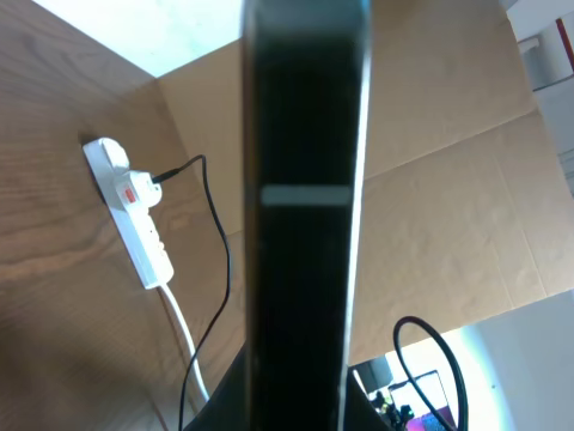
which nearer the spot at pixel (111,135) vs the spot at pixel (516,131) = spot at pixel (111,135)
the spot at pixel (207,321) depth from viewpoint (cm) = 66.5
the spot at pixel (396,158) camera depth (cm) = 87.1
camera-nearest of the spot at pixel (221,298) and the spot at pixel (172,332) = spot at pixel (172,332)
Euclidean distance the spot at pixel (172,332) to the spot at pixel (516,131) (cm) = 79.9
depth of the spot at pixel (7,146) (cm) = 37.1
